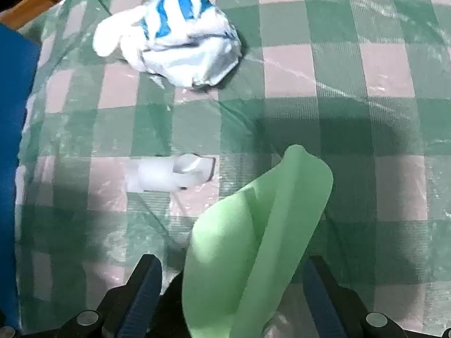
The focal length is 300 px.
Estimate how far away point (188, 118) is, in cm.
17.4
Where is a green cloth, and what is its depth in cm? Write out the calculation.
Position in the image: (249, 241)
Opposite edges: (184, 267), (274, 313)
Size in the image = √((274 − 184)² + (313 − 267)²) = 101 px
Actual size ≈ 4.6 cm
Distance = focal length × actual size / size in the image = 300 × 4.6 / 101 = 13.7 cm
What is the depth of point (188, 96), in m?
0.175
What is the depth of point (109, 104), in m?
0.185
